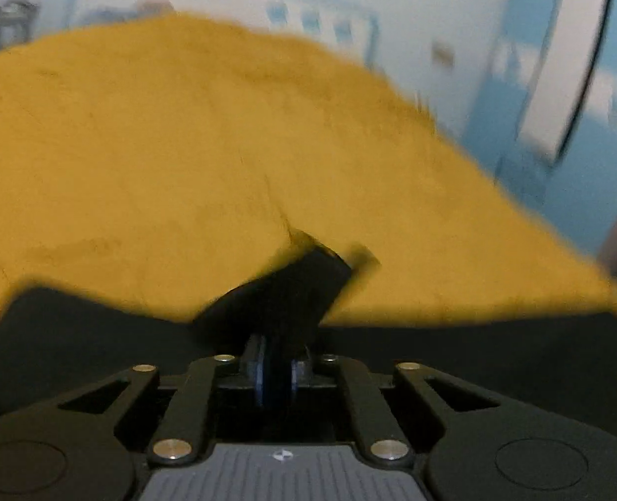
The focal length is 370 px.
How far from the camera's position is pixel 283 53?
1191 mm

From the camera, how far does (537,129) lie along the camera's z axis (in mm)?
1501

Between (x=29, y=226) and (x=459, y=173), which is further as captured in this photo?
(x=459, y=173)

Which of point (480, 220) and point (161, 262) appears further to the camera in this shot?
point (480, 220)

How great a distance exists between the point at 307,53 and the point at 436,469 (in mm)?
1427

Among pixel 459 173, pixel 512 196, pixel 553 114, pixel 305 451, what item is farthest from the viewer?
pixel 512 196

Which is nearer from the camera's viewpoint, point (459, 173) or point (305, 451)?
point (305, 451)

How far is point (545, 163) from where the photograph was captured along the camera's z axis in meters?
1.474

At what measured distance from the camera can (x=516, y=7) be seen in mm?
1542

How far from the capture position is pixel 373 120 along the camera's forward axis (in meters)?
0.945

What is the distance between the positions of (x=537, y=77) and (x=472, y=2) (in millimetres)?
582

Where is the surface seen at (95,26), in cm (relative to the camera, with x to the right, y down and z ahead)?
(-67.5, -73.5, 88.9)

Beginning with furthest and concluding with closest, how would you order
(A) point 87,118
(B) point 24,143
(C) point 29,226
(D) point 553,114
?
(D) point 553,114
(A) point 87,118
(B) point 24,143
(C) point 29,226

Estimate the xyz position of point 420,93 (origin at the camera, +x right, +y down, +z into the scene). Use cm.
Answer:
(64.5, -88.7, 189.9)

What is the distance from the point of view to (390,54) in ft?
5.700

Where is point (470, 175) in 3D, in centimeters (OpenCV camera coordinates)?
(37.7, -17.4, 79.0)

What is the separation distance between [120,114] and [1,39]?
4.504 feet

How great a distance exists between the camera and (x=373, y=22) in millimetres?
1589

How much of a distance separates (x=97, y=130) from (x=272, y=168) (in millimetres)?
263

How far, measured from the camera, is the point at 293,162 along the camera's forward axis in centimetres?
50.9

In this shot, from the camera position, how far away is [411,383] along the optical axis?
0.086 meters

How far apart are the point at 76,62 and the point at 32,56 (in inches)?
4.95

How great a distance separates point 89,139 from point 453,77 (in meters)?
2.043
